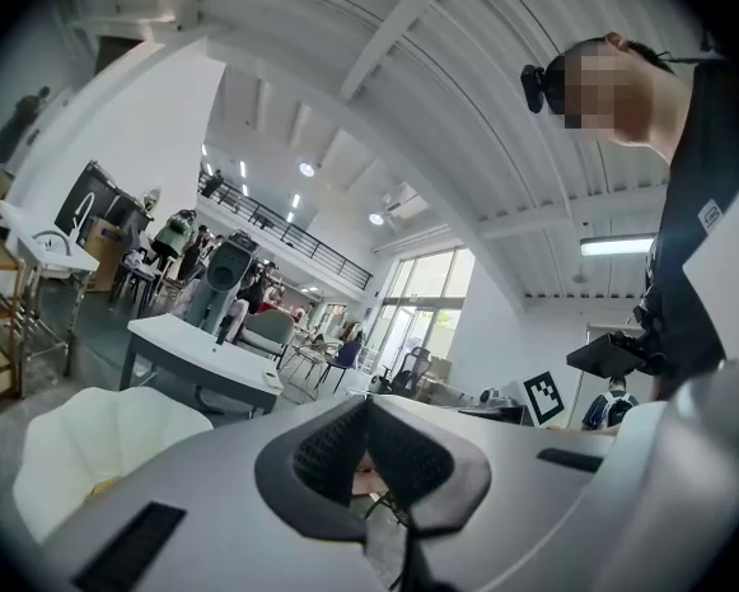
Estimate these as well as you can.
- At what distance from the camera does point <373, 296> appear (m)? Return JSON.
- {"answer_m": 7.643}
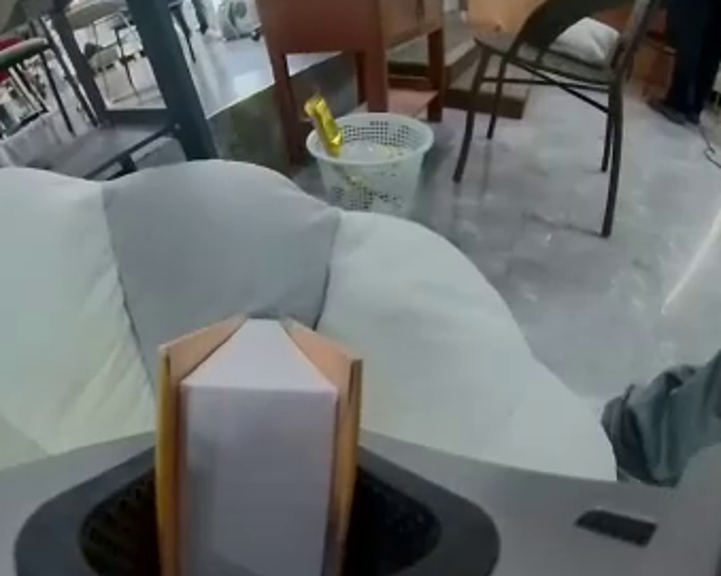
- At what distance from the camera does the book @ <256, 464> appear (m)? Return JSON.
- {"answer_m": 0.072}
